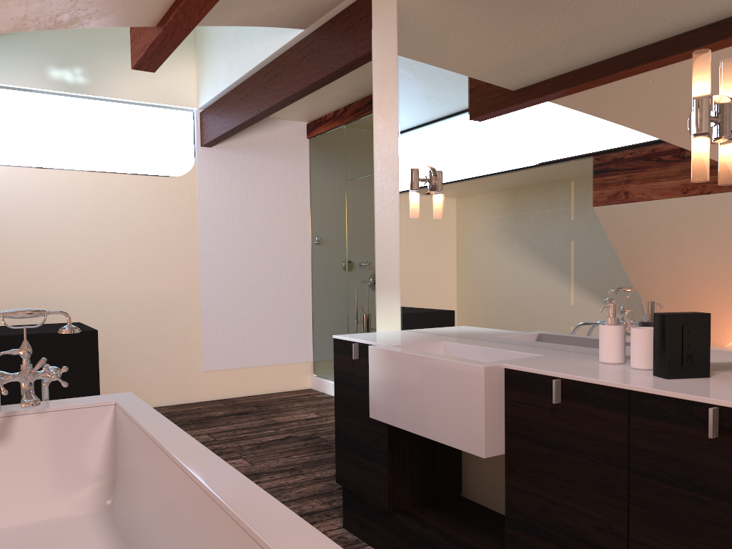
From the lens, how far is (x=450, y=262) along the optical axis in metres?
2.60

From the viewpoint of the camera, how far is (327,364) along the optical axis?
5811 millimetres

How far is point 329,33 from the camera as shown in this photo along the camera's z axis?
3.48 meters

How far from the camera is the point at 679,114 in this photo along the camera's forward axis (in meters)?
1.75

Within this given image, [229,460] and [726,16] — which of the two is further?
[229,460]

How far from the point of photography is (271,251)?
5783 millimetres

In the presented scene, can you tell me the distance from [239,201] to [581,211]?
406 cm

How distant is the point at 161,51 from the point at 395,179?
3.72ft

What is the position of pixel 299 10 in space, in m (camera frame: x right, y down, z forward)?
(-0.33, -1.45, 3.17)

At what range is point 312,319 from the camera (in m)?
6.01

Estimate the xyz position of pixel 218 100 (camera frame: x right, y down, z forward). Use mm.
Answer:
(-1170, -1580, 5020)

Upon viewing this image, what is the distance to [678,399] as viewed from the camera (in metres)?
1.39

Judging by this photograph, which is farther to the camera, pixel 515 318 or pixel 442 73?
pixel 442 73

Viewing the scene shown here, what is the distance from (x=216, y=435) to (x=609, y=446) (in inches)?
130

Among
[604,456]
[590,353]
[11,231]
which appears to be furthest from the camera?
[11,231]

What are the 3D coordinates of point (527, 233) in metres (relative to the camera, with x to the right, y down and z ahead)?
(0.57, -0.23, 2.23)

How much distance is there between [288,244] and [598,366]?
4.37 m

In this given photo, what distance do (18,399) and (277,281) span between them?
2516 mm

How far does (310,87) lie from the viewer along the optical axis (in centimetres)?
374

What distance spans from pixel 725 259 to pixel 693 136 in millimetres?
329

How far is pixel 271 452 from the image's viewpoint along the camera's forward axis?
3957mm

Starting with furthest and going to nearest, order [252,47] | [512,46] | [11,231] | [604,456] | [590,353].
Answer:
[11,231] → [252,47] → [512,46] → [590,353] → [604,456]

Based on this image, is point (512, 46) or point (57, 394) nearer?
point (512, 46)
